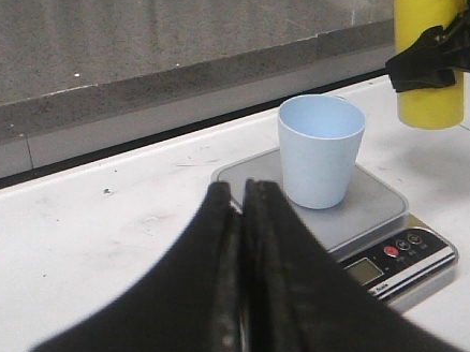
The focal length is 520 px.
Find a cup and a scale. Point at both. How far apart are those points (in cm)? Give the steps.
Cup: pixel (321, 126), depth ≈ 48.4 cm
Scale: pixel (392, 252), depth ≈ 44.9 cm
Difference across the image ≈ 11.9 cm
Depth difference = 48.4 − 44.9 = 3.5 cm
Distance = √(difference across the image² + depth difference²) = √(11.9² + 3.5²) = 12.4 cm
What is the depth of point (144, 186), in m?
0.561
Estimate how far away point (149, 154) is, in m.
0.617
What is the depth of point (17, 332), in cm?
40.1
